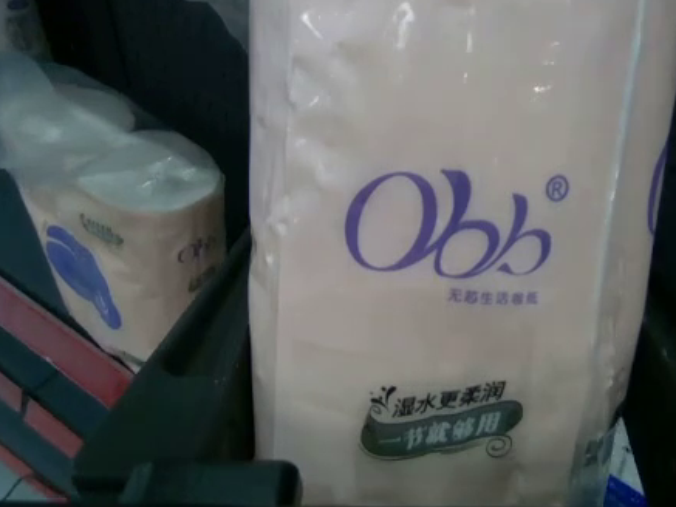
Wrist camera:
depth of pixel x=492, y=393
(in centimetres) Answer in JSON. -> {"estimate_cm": 7.4}
Depth to pixel x=226, y=279, please. (in centimetres) Answer in JSON. -> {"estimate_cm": 10.0}
I'd like the distance from the camera to pixel x=139, y=135. (in centimetres) Answer in JSON. -> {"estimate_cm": 32.6}
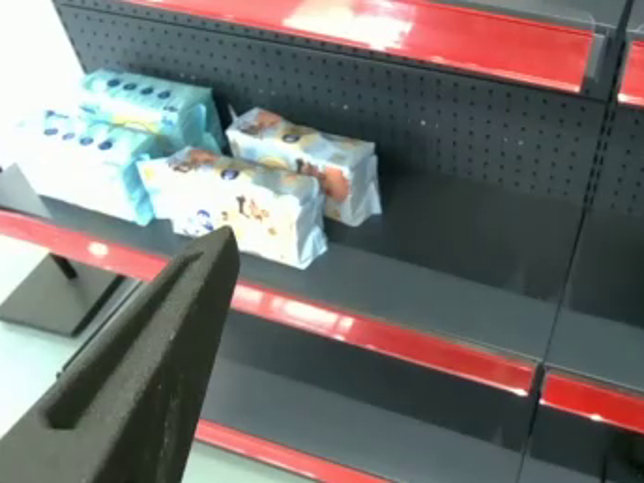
depth of pixel x=105, y=285
(in centimetres) Answer in JSON. -> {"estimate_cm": 149.5}
Depth to pixel x=553, y=201, please. (in centimetres) Answer in JSON. -> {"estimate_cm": 83.1}
I'd like the distance from the camera to pixel x=255, y=70. (in centimetres) Answer in JSON. -> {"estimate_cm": 93.0}
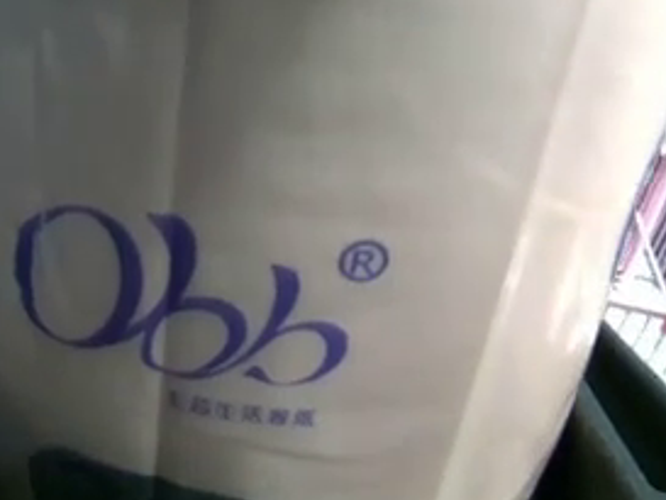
depth of pixel x=291, y=398
(in centimetres) Answer in JSON. -> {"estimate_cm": 7.2}
Depth to pixel x=89, y=218, please. (in centimetres) Answer in JSON. -> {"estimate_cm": 6.5}
I'd like the distance from the camera to pixel x=8, y=128. (in centimetres) Answer in JSON. -> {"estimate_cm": 6.4}
